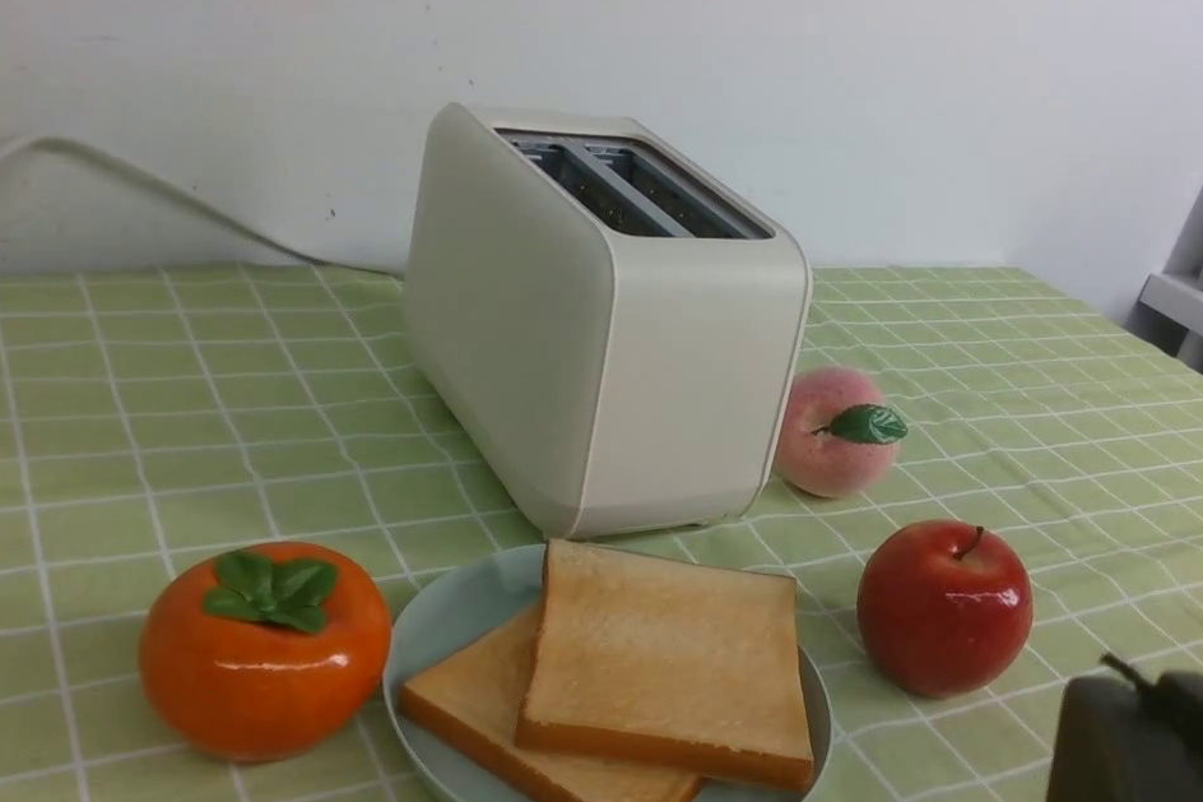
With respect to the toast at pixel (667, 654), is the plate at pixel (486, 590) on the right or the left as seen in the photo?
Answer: left
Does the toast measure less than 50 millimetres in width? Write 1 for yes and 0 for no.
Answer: 0
